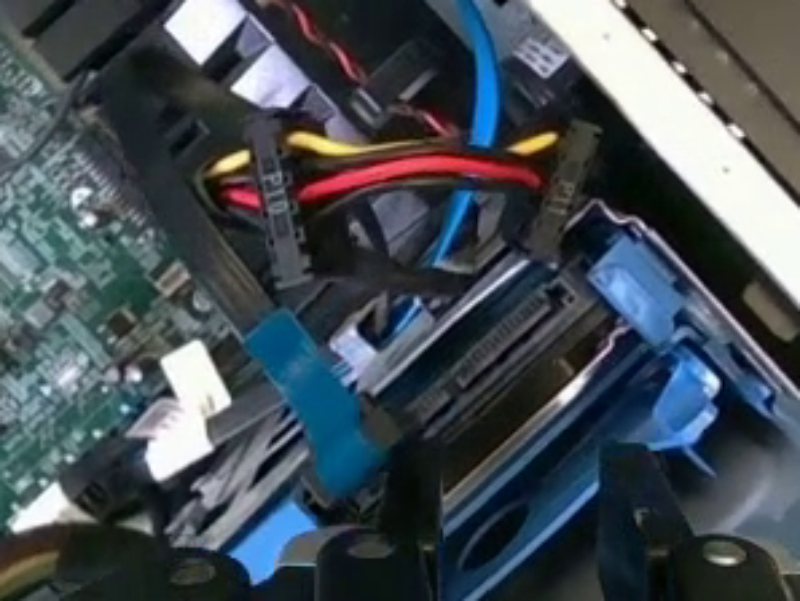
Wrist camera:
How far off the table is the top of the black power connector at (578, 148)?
approx. 18 cm
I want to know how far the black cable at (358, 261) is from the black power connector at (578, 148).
approx. 4 cm
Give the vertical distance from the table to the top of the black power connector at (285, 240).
approx. 21 cm
